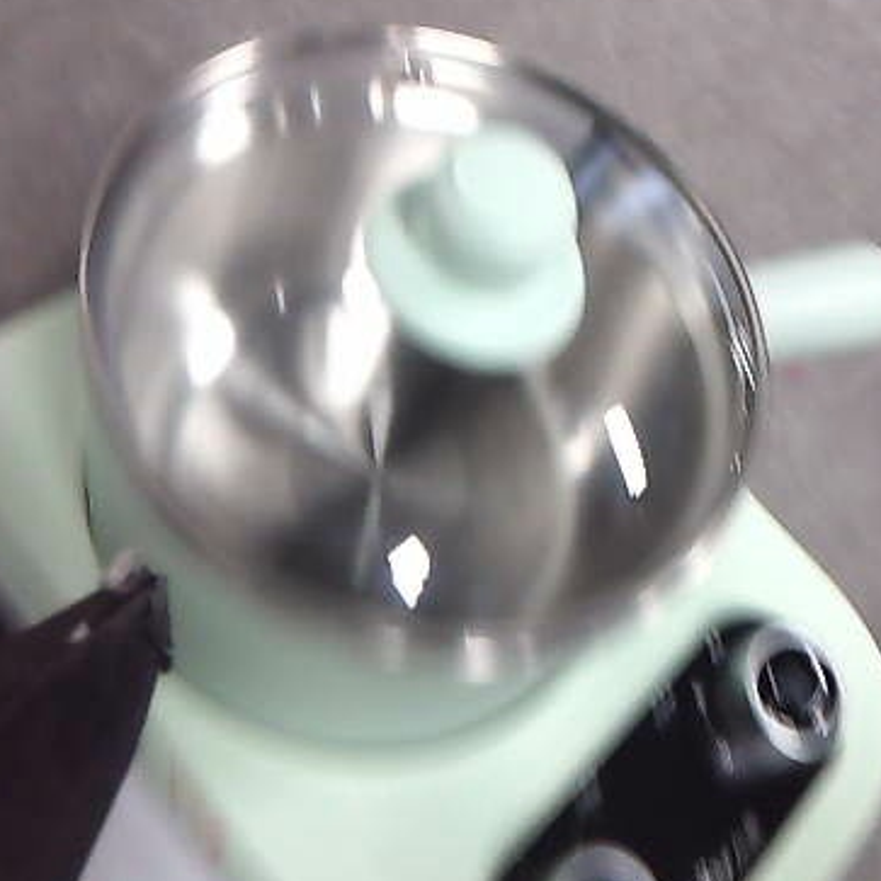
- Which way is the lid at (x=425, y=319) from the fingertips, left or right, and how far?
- left: 1.2 inches
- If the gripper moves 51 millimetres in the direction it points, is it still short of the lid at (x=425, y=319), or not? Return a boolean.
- true
